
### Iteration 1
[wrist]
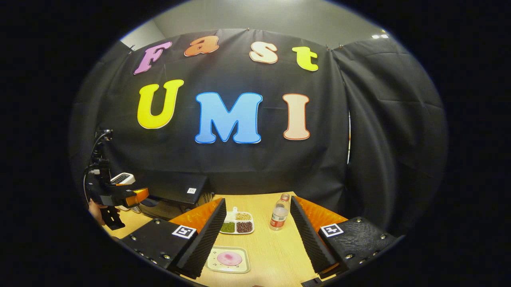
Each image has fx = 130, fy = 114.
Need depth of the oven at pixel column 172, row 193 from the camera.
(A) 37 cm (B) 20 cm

A

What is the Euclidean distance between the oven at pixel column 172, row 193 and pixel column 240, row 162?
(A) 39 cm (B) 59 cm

A


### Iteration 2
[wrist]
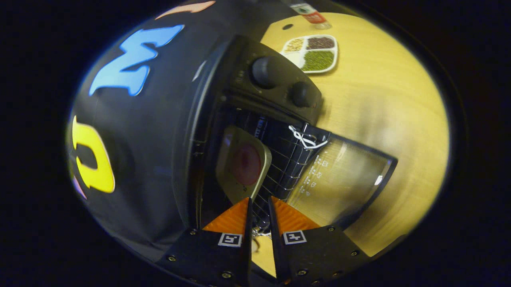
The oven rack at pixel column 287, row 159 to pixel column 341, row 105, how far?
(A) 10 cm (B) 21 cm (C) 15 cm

C

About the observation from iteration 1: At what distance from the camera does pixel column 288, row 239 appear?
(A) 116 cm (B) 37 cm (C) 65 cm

B

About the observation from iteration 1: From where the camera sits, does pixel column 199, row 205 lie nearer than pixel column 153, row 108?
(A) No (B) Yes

B

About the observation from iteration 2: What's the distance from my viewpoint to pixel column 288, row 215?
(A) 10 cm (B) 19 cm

A

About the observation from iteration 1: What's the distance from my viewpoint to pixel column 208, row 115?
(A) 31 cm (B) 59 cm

B

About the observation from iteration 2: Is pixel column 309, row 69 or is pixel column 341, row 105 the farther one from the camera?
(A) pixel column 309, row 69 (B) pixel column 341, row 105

A

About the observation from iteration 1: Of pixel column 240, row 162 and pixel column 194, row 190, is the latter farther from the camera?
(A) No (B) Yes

A

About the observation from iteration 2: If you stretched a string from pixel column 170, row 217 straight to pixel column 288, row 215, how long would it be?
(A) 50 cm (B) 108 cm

A

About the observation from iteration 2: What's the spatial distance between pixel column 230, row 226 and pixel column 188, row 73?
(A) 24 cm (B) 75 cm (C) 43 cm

C

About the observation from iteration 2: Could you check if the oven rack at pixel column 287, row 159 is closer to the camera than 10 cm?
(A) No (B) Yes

A

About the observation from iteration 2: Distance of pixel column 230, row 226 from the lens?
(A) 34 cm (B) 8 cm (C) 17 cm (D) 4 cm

B

